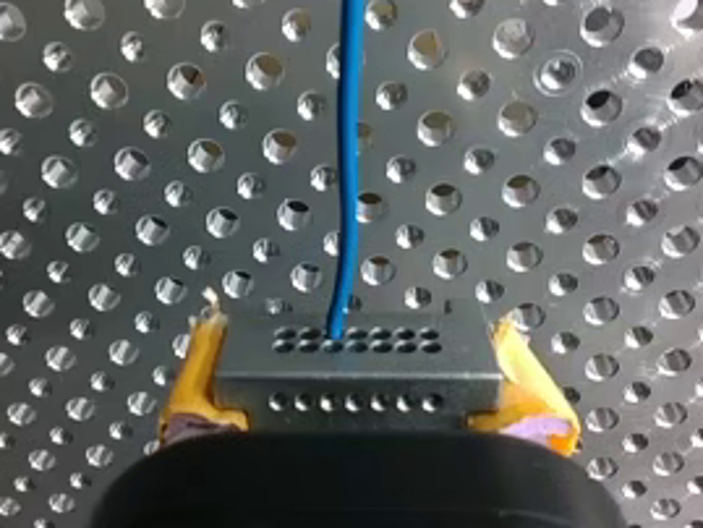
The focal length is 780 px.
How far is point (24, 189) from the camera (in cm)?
21.3
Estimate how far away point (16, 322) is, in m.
0.235
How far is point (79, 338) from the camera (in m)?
0.237
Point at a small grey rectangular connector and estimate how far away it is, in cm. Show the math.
Position in the image: (406, 377)
Edges: (215, 373), (497, 366)
Apparent size = √((497 − 215)² + (373 − 366)²) = 282 px
True size ≈ 4.1 cm
Depth = focal length × true size / apparent size = 780 × 4.1 / 282 = 11.3 cm
